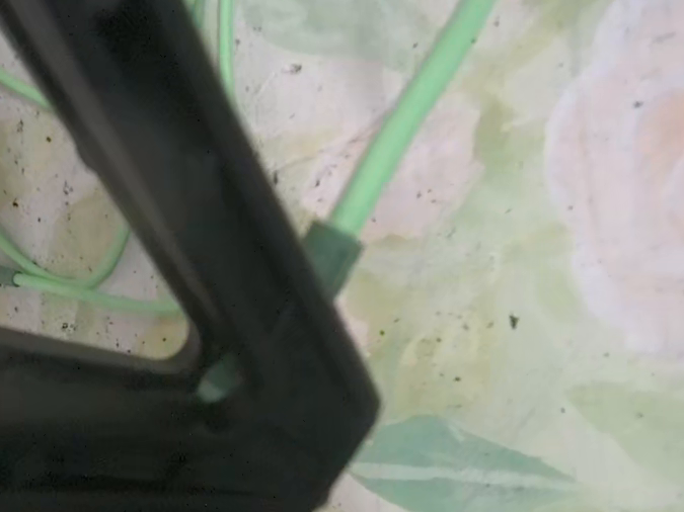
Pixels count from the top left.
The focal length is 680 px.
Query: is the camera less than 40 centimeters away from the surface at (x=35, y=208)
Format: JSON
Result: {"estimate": true}
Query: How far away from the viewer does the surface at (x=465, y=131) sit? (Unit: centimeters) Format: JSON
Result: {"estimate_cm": 17.9}
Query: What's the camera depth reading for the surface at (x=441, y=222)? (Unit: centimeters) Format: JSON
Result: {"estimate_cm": 18.0}
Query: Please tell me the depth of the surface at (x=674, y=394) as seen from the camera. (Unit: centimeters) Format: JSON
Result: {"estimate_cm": 17.1}
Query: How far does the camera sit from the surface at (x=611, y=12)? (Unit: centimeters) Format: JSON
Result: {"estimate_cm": 17.2}
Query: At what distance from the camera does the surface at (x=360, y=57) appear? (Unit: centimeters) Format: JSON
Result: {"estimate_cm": 18.4}
